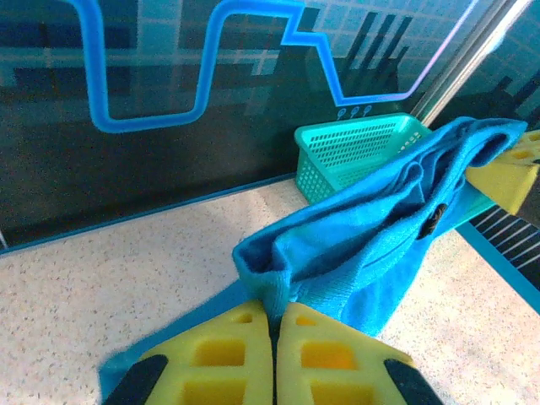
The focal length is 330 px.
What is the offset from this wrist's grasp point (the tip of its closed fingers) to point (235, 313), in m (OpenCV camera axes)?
(-0.010, -0.007, -0.012)

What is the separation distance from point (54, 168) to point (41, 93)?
0.09 metres

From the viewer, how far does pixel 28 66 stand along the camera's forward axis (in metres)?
0.27

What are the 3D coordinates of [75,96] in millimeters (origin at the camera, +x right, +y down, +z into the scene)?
(-185, -100, 309)

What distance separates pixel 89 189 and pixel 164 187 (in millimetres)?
103

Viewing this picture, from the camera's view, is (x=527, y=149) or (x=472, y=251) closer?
(x=527, y=149)

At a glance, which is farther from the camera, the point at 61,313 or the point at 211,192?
the point at 211,192

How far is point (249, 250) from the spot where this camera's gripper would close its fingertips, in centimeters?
2.3

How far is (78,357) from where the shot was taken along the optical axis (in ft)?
1.11

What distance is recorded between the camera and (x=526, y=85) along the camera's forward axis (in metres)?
0.59

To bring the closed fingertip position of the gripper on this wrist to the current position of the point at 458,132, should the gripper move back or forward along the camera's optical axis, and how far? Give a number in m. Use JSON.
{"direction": "forward", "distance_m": 0.082}

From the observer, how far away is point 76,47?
279mm

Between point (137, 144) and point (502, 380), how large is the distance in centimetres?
60.9

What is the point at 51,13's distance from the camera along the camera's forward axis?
0.828 ft

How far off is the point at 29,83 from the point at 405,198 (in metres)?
0.32

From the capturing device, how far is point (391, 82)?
23.56 inches

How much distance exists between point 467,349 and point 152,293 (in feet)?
1.54

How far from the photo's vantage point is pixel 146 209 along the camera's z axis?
0.49 metres

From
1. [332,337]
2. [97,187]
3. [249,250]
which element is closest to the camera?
[332,337]

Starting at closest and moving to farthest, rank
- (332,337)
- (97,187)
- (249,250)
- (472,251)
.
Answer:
(332,337) → (249,250) → (97,187) → (472,251)

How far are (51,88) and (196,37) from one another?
0.469 ft

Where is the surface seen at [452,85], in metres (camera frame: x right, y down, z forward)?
(0.375, -0.239, 0.668)

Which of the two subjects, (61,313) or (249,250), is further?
(61,313)

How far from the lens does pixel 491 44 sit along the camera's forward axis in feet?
2.00

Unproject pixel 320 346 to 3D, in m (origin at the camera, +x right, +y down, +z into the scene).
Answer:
(0.011, 0.031, 0.070)

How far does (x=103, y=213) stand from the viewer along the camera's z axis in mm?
447

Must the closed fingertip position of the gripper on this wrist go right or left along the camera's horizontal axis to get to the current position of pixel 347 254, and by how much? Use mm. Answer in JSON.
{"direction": "right", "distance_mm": 29}
